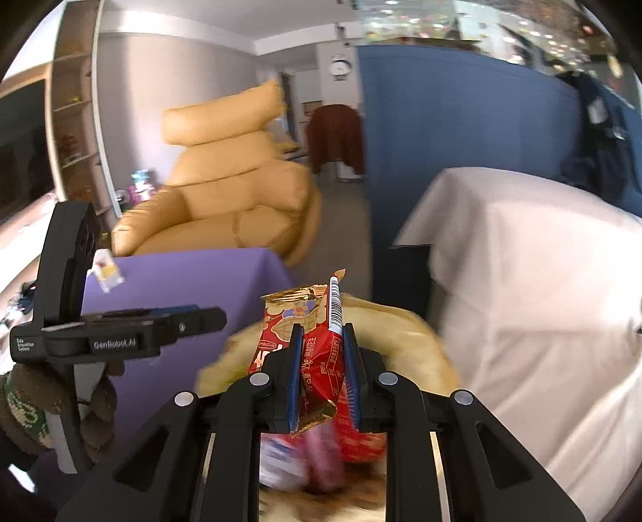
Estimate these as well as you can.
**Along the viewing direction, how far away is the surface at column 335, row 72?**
3.269 m from the camera.

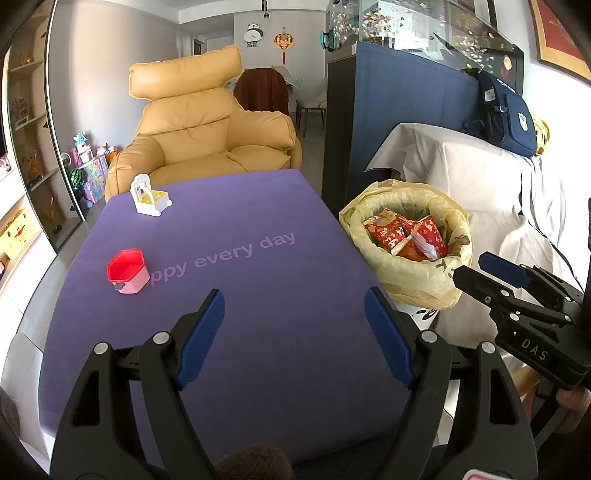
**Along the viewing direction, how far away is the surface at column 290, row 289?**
0.293 m from the camera.

